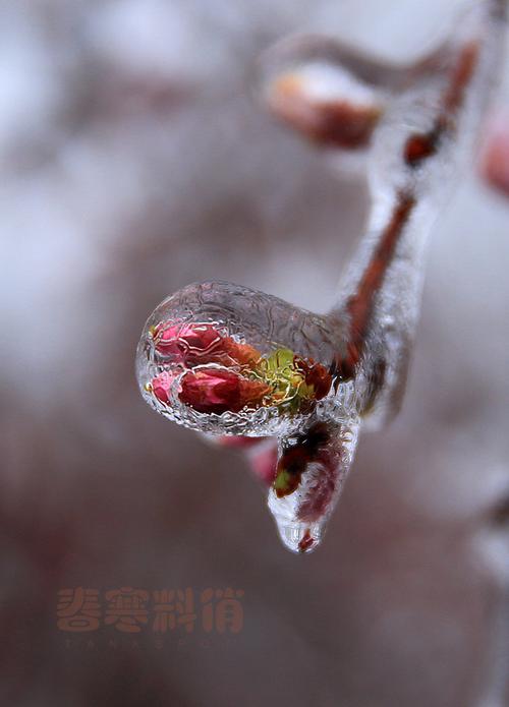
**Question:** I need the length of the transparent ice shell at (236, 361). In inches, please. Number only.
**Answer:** 0.9

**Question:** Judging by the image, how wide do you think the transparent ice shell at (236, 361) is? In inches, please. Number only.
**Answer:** 0.6

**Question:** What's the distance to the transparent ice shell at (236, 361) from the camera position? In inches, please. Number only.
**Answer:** 4.7

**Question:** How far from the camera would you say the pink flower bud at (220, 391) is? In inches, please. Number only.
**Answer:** 4.8

